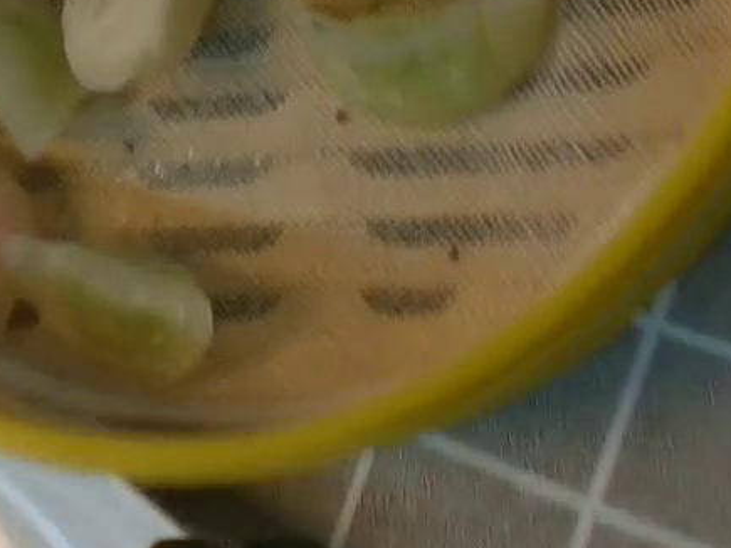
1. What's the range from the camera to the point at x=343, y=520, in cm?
32.8 cm
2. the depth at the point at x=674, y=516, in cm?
31.5 cm
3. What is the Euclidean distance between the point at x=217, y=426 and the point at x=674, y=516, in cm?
9.3 cm
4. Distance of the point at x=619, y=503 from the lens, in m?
0.317 m
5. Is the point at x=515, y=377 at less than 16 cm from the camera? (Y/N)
N
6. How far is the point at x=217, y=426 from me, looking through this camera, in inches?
11.5 in
